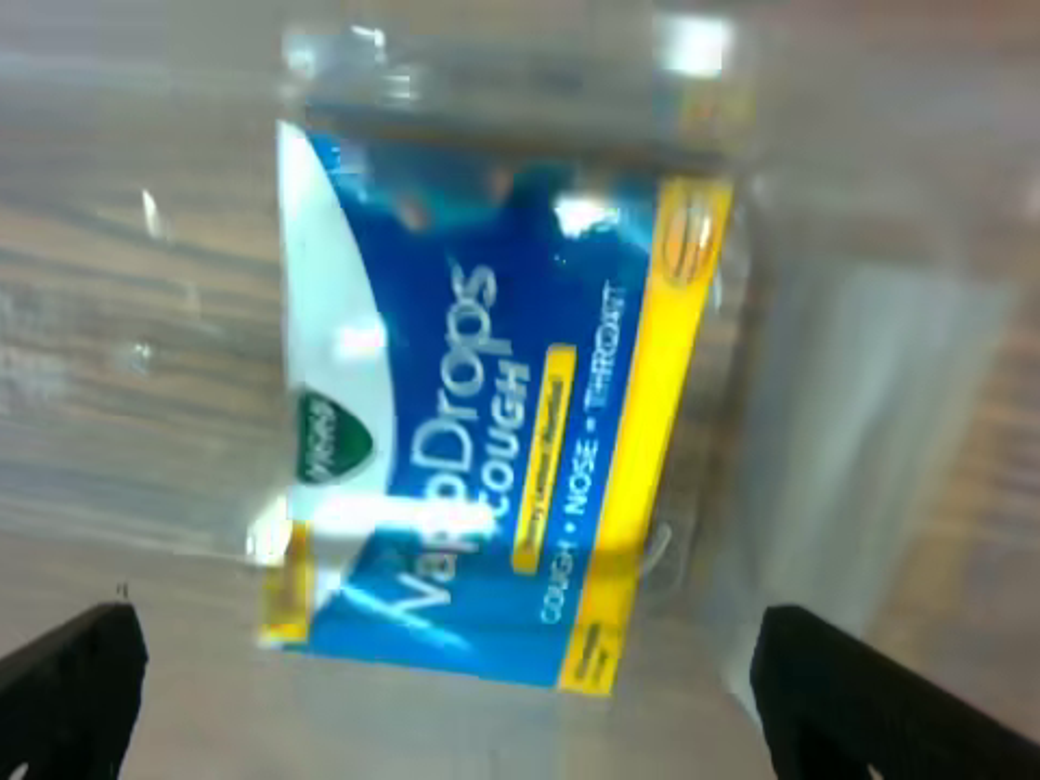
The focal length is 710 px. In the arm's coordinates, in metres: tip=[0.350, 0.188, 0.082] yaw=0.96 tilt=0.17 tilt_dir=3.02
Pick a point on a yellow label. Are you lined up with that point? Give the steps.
Yellow label: at (557, 380)
Going straight down, the gripper lands at: (456, 506)
Offset right in the image ~ 0.017 m
Offset up in the image ~ 0.026 m
Image right, in the arm's axes = (cos(yaw), sin(yaw)) = (cos(0.96), sin(0.96)) = (0.574, 0.819)
Image up, in the arm's axes = (-sin(yaw), cos(yaw)) = (-0.819, 0.574)
Move = offset right * image right + offset up * image up = 0.017 * (0.574, 0.819) + 0.026 * (-0.819, 0.574) = (-0.012, 0.029) m
Target = tip + move = (0.350, 0.188) + (-0.012, 0.029) = (0.338, 0.217) m
Distance to move = sqrt((-0.012)**2 + 0.029**2) = 0.031 m
Lined up (within 0.02 m)? 0.031 >= 0.02, so no
